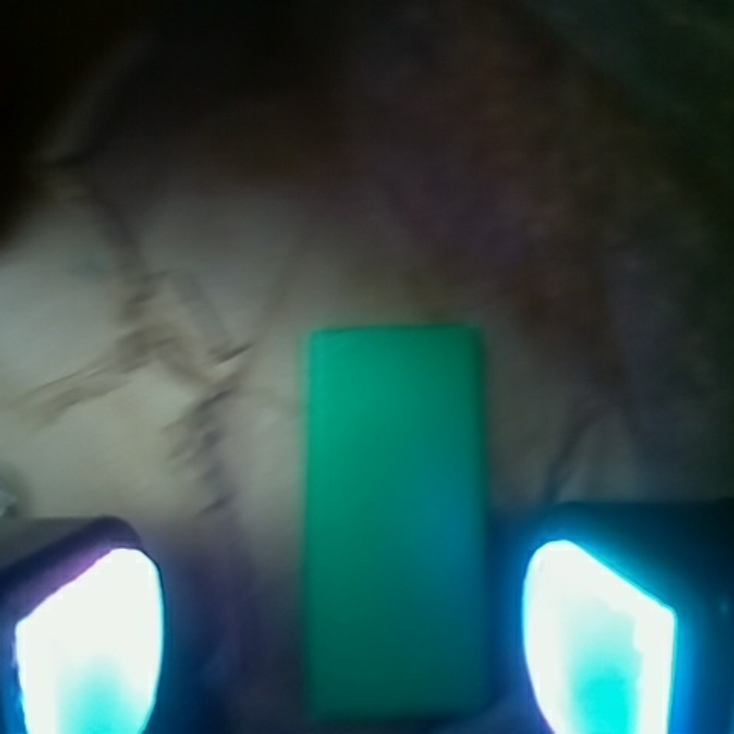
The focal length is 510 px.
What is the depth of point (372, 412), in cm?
8.6
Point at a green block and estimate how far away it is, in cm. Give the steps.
Location: (395, 497)
Edges: (306, 525), (484, 520)
Span in pixels = √((484 − 306)² + (525 − 520)²) = 178 px
Physical span ≈ 3.0 cm
Distance = focal length × physical span ÷ span in pixels = 510 × 3.0 ÷ 178 = 8.6 cm
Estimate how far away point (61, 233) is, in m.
0.10
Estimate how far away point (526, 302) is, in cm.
10.3
